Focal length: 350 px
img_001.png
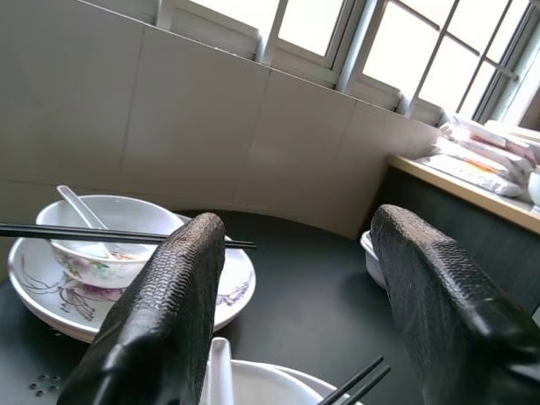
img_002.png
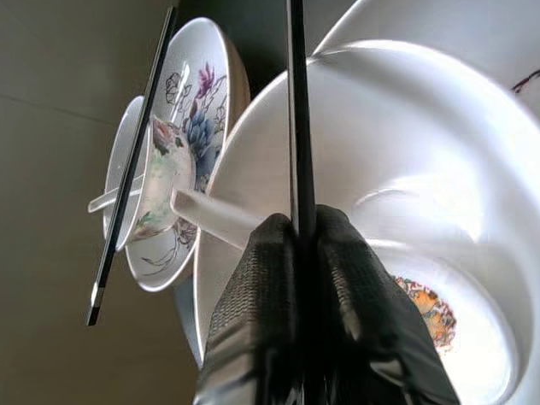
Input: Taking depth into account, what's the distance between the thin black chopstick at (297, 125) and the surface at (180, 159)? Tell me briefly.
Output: Close to 192 millimetres.
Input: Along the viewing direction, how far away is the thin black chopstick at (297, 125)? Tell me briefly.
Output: About 94 millimetres.
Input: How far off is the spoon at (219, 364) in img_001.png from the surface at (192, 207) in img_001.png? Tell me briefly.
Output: Best guess: 404 millimetres.
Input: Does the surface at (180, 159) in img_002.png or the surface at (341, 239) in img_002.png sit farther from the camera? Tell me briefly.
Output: It would be the surface at (180, 159) in img_002.png.
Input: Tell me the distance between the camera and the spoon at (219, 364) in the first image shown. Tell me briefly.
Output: Close to 205 millimetres.
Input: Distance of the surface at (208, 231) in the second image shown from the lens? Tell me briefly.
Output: I'd say 136 millimetres.
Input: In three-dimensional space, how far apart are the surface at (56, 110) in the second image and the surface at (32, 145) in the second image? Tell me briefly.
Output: roughly 51 millimetres
